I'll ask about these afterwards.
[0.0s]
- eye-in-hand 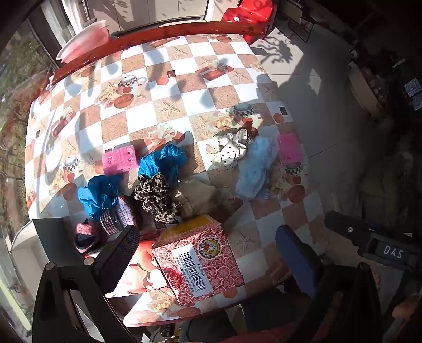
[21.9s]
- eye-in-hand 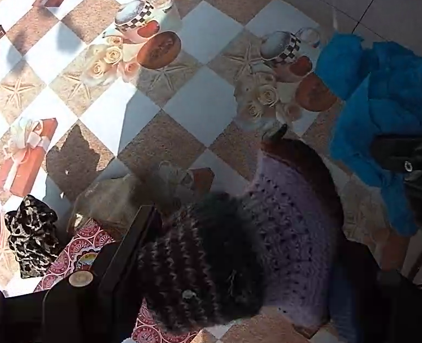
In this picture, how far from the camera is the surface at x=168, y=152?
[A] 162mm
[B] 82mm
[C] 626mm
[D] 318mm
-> [D]
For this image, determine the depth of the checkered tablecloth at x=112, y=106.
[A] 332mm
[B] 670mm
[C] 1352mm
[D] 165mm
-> [A]
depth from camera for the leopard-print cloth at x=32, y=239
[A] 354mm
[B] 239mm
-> [B]
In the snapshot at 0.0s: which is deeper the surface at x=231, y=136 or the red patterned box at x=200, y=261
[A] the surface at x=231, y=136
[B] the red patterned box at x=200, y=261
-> [A]
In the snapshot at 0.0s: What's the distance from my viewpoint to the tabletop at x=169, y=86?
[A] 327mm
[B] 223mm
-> [A]
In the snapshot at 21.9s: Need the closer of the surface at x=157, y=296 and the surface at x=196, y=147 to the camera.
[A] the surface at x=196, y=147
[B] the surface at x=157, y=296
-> [B]
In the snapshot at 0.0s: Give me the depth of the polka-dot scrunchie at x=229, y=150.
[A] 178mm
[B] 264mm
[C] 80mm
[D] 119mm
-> [B]
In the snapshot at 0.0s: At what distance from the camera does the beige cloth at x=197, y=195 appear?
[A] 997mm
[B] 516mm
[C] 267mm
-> [C]
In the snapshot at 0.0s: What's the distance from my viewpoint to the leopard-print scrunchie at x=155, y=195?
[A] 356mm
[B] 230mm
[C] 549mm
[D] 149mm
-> [B]
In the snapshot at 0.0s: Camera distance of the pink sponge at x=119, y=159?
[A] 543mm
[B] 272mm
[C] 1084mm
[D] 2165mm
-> [B]
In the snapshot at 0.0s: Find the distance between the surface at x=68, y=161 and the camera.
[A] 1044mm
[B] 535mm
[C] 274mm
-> [C]
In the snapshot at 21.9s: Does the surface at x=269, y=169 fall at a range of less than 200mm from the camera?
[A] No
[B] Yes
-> [B]
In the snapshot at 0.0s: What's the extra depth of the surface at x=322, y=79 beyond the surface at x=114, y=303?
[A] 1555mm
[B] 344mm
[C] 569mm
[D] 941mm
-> [D]
